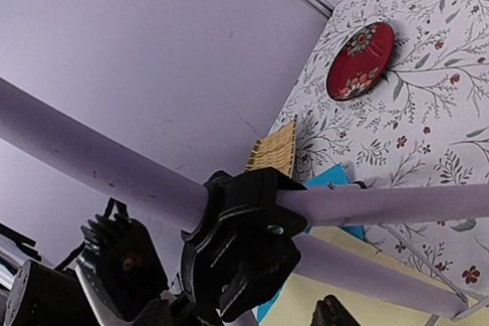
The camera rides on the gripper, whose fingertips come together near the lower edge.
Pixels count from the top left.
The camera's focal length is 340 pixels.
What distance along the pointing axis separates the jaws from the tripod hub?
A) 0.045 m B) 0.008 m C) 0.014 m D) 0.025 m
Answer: D
